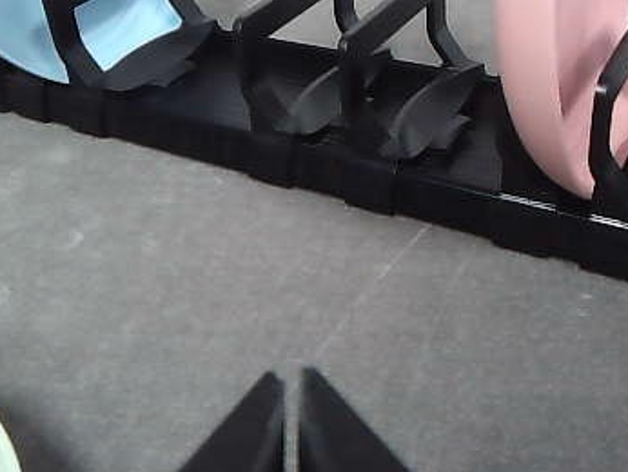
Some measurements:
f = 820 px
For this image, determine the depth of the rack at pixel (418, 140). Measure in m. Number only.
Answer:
0.378
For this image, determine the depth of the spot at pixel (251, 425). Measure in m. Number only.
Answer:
0.106
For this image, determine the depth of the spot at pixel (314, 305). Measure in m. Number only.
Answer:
0.320
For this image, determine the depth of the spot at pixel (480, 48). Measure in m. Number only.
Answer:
0.508
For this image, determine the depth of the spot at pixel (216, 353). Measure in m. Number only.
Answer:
0.302
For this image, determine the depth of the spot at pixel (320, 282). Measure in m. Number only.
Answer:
0.332
